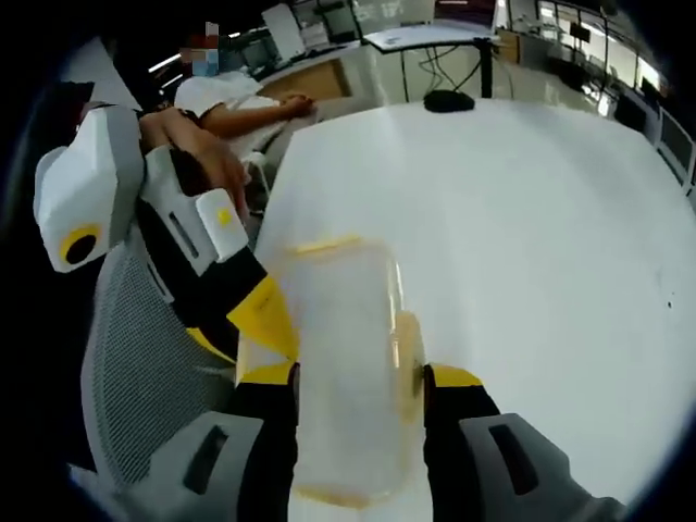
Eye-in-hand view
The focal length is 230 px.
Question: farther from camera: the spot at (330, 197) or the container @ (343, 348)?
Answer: spot at (330, 197)

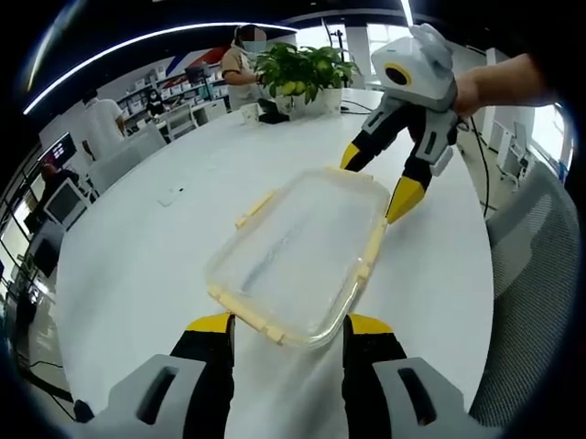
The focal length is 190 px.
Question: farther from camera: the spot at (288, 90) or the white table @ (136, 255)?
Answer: spot at (288, 90)

